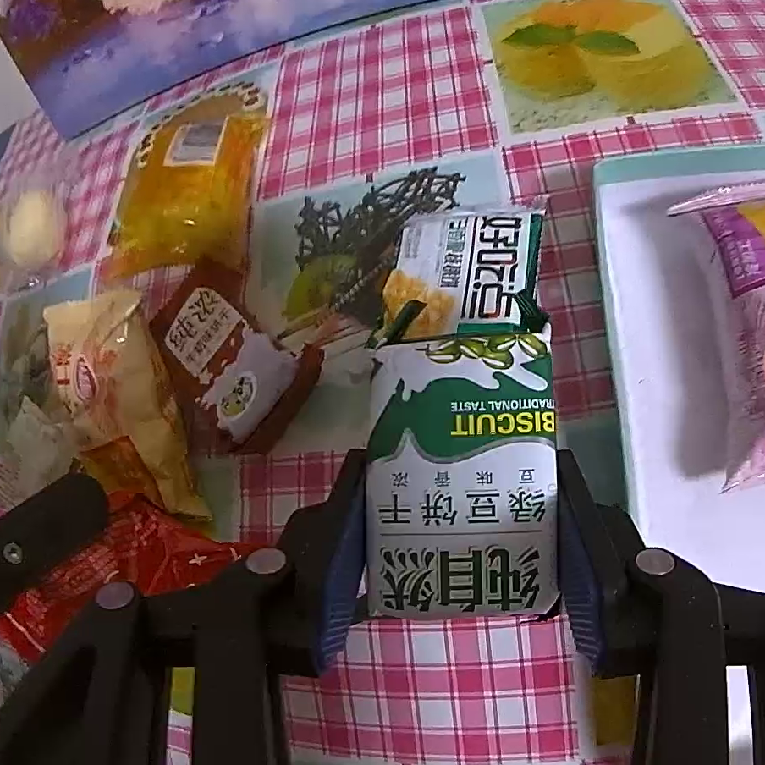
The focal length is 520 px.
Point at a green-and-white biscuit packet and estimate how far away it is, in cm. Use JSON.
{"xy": [460, 491], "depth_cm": 10.0}
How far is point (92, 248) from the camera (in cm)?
27.1
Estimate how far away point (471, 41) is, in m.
0.258
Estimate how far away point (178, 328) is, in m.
0.198
